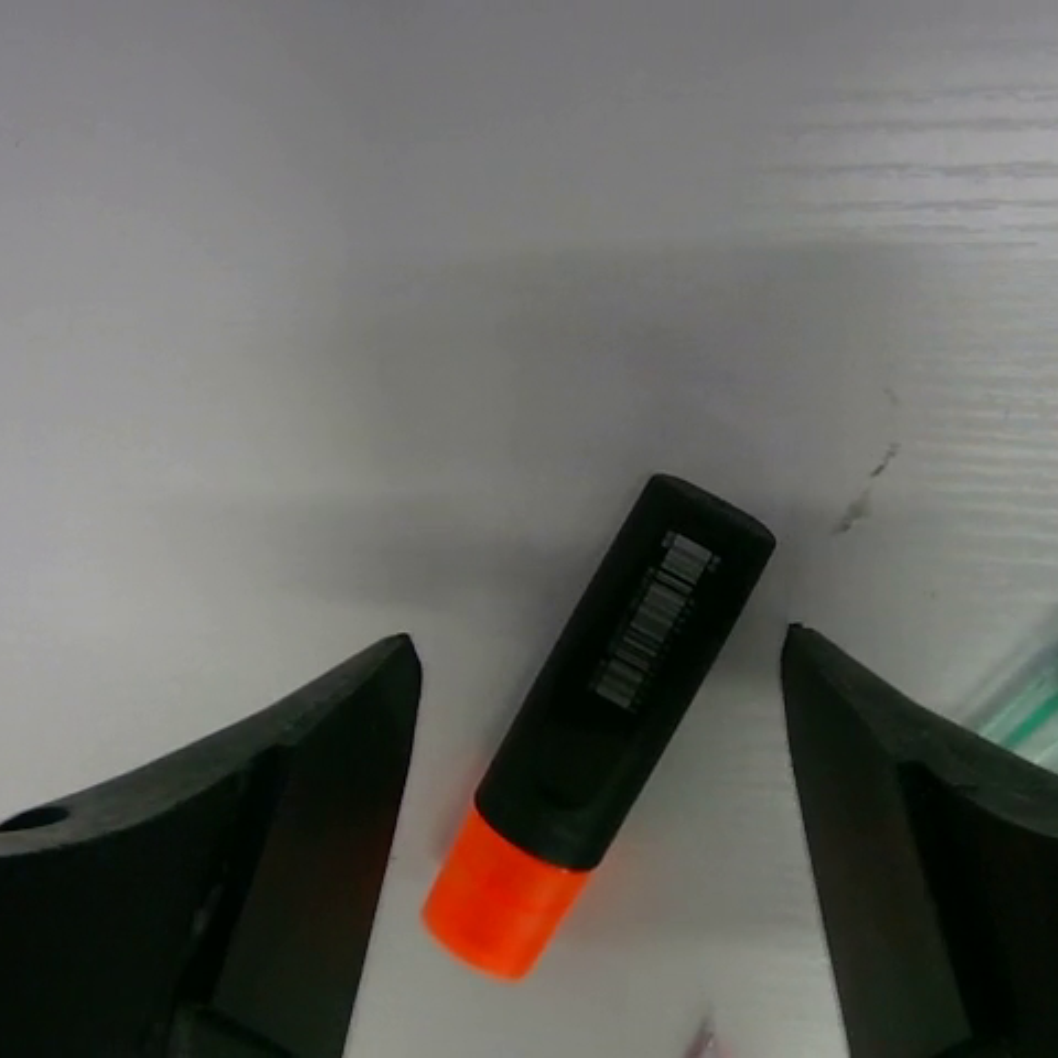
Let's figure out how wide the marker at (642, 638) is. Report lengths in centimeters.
2.6 cm
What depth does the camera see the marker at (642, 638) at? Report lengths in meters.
0.149 m
